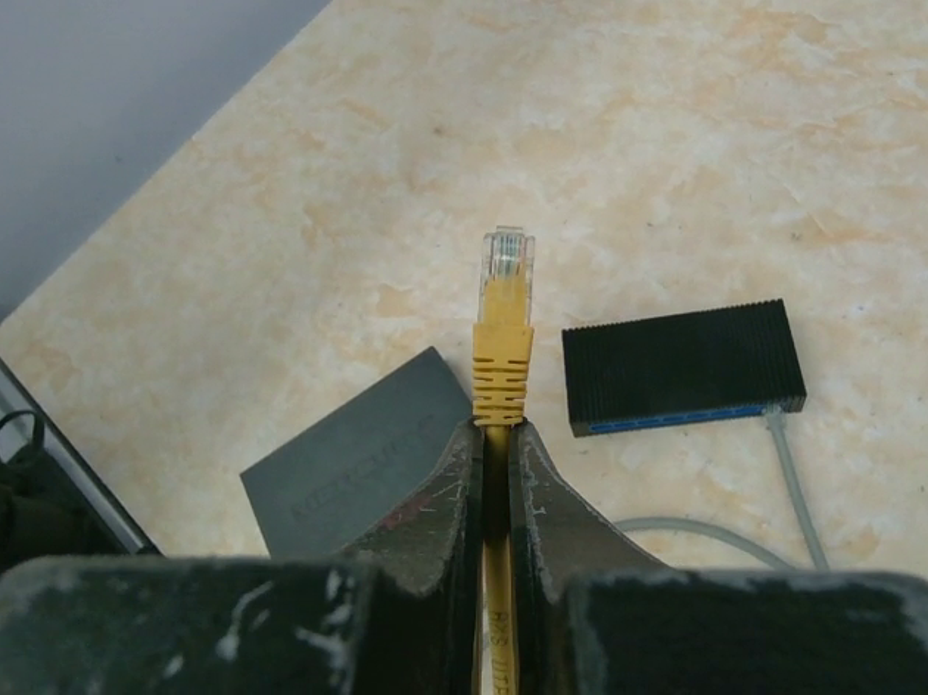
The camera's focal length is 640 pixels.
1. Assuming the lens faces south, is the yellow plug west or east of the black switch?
east
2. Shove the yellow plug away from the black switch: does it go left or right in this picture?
left
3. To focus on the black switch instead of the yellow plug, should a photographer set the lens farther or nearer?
farther
